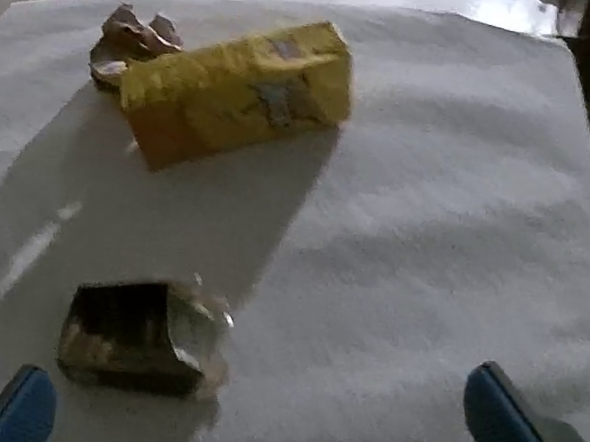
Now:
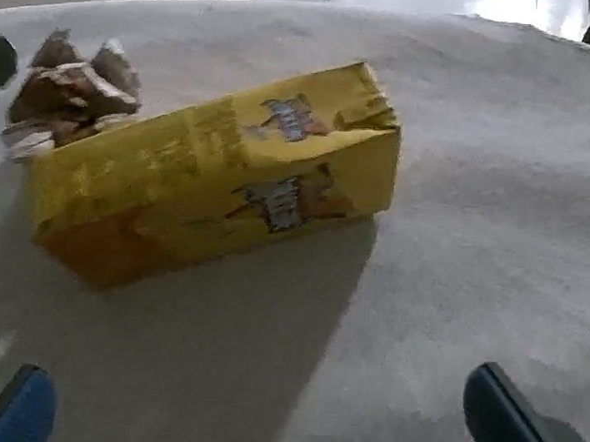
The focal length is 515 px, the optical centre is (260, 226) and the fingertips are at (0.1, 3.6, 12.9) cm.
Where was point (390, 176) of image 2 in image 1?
[347, 95]
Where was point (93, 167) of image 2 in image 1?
[163, 71]
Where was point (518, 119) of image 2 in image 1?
[443, 72]
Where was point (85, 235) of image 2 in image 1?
[154, 116]
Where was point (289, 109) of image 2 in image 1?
[284, 44]
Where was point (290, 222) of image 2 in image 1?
[283, 121]
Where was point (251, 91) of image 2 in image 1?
[260, 35]
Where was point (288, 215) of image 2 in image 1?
[282, 114]
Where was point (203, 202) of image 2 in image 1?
[230, 97]
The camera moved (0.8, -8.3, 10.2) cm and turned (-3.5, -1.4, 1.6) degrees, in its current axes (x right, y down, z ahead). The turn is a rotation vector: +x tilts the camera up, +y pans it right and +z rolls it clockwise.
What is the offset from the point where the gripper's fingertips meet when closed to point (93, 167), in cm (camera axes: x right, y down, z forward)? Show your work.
Same point in image 1: (163, 71)
Lens distortion: small
Without the rotation = (163, 71) rotated by (3.5, 1.4, -1.6) degrees = (169, 39)
Disparity in y = 39 - 167 = -128 px
Pixels from centre = 39 - 226 = -187 px
Depth = (focal length * move down - pixels from centre * move ahead) / disparity = (515 * (-8.3) - (-187) * 10.2) / (-128) = (-4274.5 - (-1907.4)) / (-128) = -2367.1 / (-128) = 18.5 cm
Right of the camera: about -6.2 cm
Down from the camera: about -2.2 cm
From the fingertips = (right, down, depth) - fingertips = (-6.2, -2.2, 18.5) - (0.1, 3.6, 12.9) = (-6.3, -5.8, 5.6) cm
Between the fingers? no
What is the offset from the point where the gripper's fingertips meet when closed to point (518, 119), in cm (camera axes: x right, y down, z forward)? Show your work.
Same point in image 1: (443, 72)
Lens distortion: too large to triangulate
Estimated depth: about 23.2 cm
Right of the camera: about 13.0 cm
Down from the camera: about -5.4 cm
From the fingertips = (right, down, depth) - fingertips = (13.0, -5.4, 23.2) - (0.1, 3.6, 12.9) = (12.9, -9.0, 10.3) cm
Between the fingers? no
